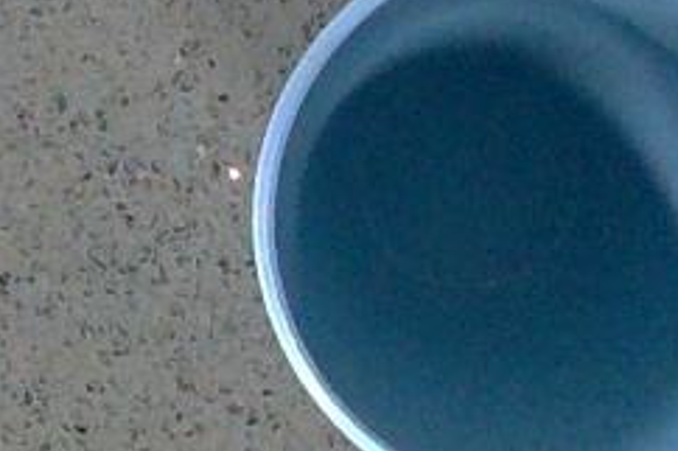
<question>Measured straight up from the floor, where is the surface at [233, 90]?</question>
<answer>0.0 inches.</answer>
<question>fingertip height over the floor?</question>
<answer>5.7 inches.</answer>
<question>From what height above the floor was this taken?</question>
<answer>9.8 inches.</answer>
